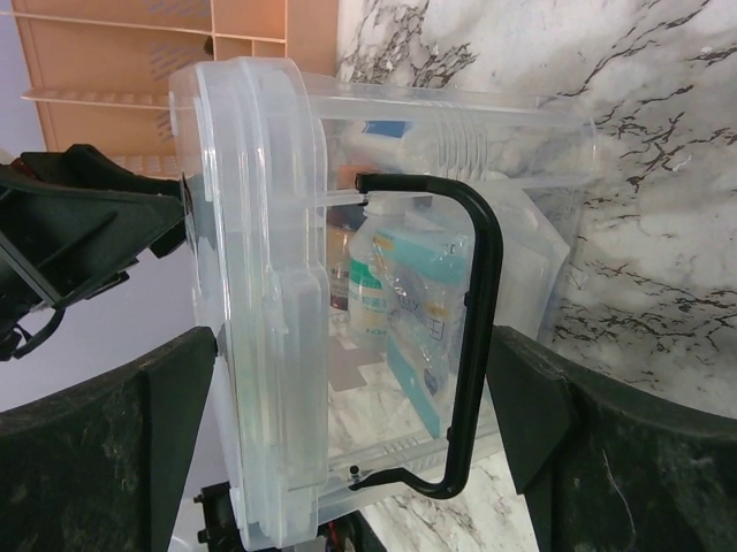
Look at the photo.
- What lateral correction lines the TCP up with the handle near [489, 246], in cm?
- 3.8 cm right
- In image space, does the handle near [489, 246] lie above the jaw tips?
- yes
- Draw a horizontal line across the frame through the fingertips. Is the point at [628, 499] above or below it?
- below
